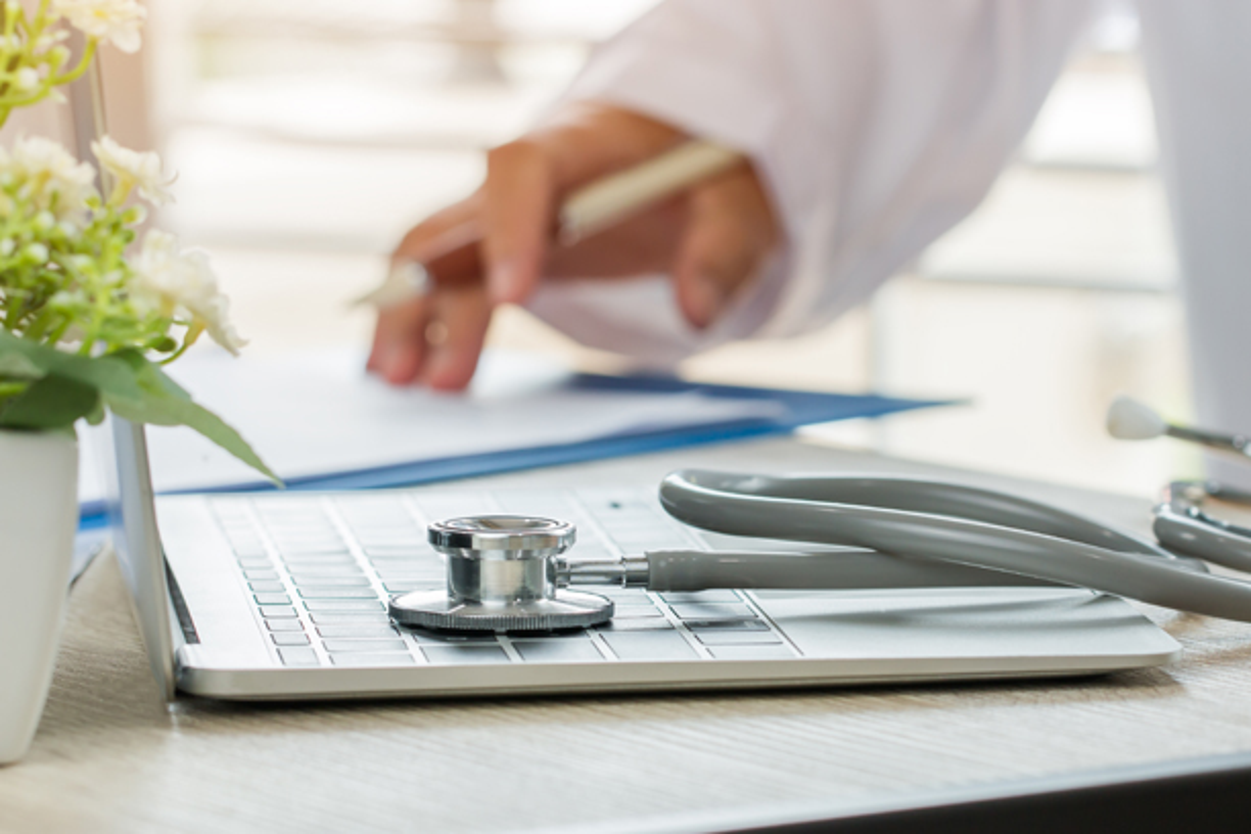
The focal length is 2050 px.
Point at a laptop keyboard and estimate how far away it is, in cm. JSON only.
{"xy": [391, 552], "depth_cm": 42.8}
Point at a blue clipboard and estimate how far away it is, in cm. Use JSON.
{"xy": [595, 448], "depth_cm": 63.1}
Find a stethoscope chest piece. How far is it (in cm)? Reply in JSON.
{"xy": [501, 579], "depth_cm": 36.9}
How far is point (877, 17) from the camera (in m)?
0.885
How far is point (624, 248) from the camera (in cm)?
92.3
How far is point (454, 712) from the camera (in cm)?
34.6
